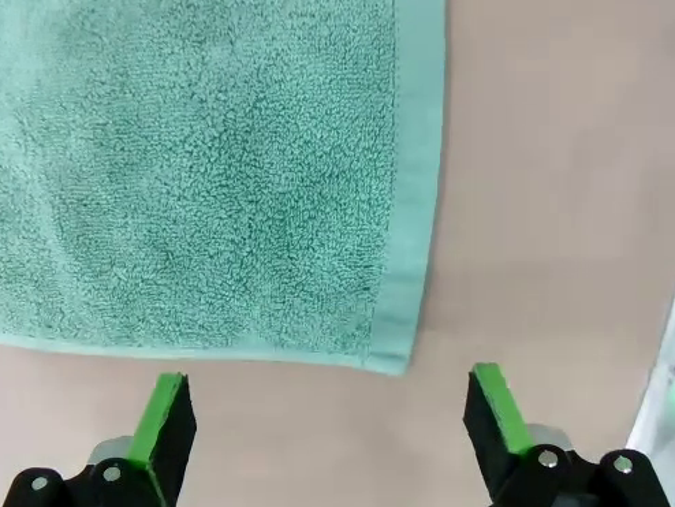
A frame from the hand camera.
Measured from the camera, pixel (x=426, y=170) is 6.9 inches away.
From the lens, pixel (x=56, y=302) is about 8.0 inches away.
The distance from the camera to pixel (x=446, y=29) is 6.2 inches.
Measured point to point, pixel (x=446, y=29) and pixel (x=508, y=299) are 4.2 inches apart.
